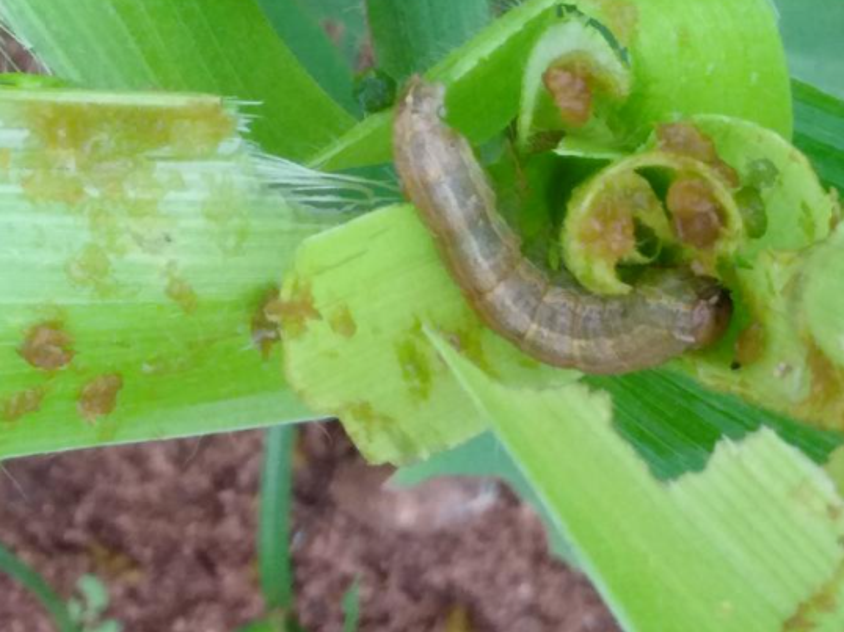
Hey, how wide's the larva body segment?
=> 0.005 metres
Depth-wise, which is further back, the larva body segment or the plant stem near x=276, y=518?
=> The plant stem
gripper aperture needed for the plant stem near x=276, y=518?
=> 0.003 metres
